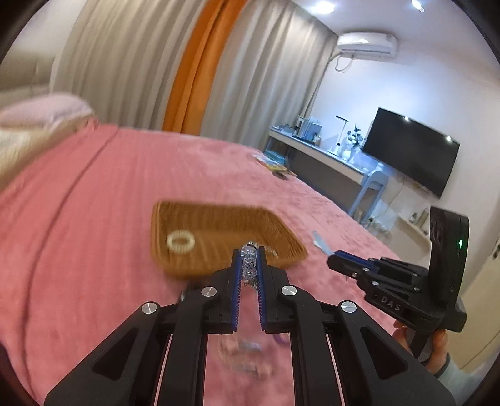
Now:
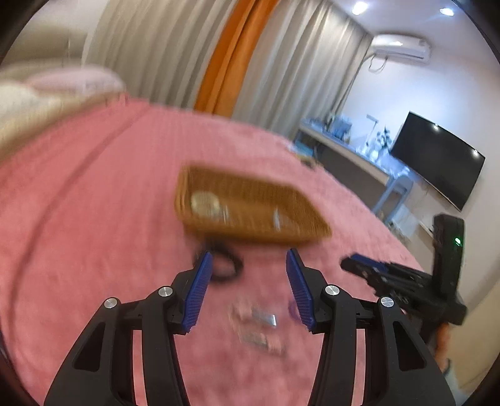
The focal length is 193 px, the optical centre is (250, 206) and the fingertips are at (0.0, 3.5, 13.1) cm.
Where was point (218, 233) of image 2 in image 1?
[196, 272]
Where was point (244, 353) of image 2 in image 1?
[237, 381]
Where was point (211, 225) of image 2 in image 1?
[188, 264]
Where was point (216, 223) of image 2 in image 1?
[192, 261]
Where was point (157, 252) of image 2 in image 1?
[142, 298]
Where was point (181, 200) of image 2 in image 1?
[157, 242]
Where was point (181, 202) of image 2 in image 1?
[157, 245]
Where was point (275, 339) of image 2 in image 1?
[263, 364]
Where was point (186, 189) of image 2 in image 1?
[160, 228]
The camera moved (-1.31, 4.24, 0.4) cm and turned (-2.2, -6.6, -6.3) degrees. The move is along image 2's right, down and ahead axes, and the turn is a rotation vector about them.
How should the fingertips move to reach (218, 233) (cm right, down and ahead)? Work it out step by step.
Match in image 1: (196, 272)
Lens distortion: too large to triangulate
Depth: about 27.6 cm
Right of the camera = (x - centre x) * depth / focal length = (218 - 250) * 27.6 / 193 = -4.6 cm
Down from the camera = (y - centre y) * depth / focal length = (233 - 206) * 27.6 / 193 = 3.9 cm
From the fingertips = (right, down, depth) - fingertips = (-4.6, 3.9, 27.6) - (0.0, 3.5, 13.1) = (-4.6, 0.4, 14.5) cm
Between the fingers? no
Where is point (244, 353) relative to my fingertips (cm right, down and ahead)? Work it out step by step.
Match in image 1: (237, 381)
Lens distortion: too large to triangulate
Depth: about 17.2 cm
Right of the camera: about -0.6 cm
Down from the camera: about 16.7 cm
From the fingertips = (right, down, depth) - fingertips = (-0.6, 16.7, 17.2) - (0.0, 3.5, 13.1) = (-0.6, 13.2, 4.1) cm
Between the fingers? no
